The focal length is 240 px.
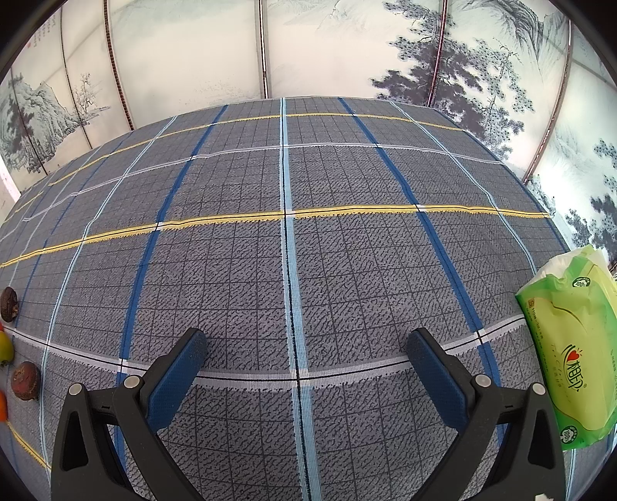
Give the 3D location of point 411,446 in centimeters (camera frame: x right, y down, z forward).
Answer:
(4.9, 8.6, 7.8)

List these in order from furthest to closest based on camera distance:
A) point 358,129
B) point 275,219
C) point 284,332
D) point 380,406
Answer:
point 358,129 → point 275,219 → point 284,332 → point 380,406

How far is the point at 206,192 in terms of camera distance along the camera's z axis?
18.2 centimetres

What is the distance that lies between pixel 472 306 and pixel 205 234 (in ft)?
0.599

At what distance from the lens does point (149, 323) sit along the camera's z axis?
11.4 cm

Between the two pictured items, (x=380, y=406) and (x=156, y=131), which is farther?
(x=156, y=131)

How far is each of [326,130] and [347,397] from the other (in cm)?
27.4

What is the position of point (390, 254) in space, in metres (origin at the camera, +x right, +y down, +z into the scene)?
(0.052, -0.005, 0.143)

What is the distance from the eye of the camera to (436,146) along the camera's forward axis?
24.9 centimetres

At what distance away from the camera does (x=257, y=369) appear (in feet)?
0.338

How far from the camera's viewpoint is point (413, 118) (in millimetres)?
310

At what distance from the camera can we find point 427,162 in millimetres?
219

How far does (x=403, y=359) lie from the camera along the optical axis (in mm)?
105

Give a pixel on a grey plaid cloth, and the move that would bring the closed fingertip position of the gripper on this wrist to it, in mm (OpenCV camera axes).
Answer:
[347,269], offset (22, -32, 8)

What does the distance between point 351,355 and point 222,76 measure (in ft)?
2.538

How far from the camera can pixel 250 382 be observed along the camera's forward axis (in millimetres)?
99

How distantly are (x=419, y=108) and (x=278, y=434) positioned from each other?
1.732 feet

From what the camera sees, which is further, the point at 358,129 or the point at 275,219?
the point at 358,129
